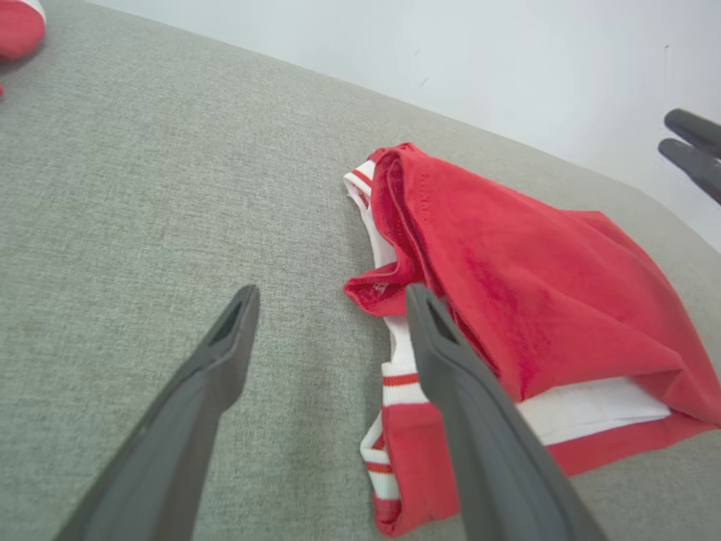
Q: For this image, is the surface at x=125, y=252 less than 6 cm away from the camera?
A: No
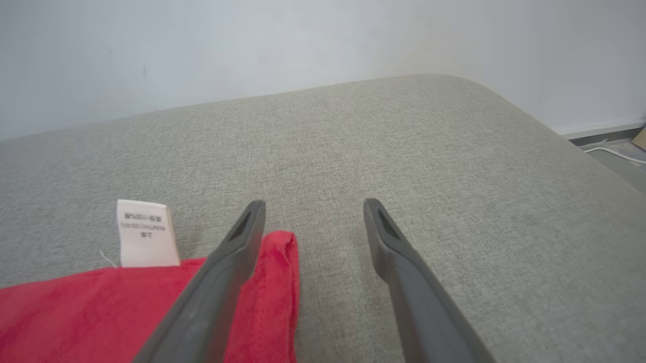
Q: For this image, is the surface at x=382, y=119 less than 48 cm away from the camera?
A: Yes
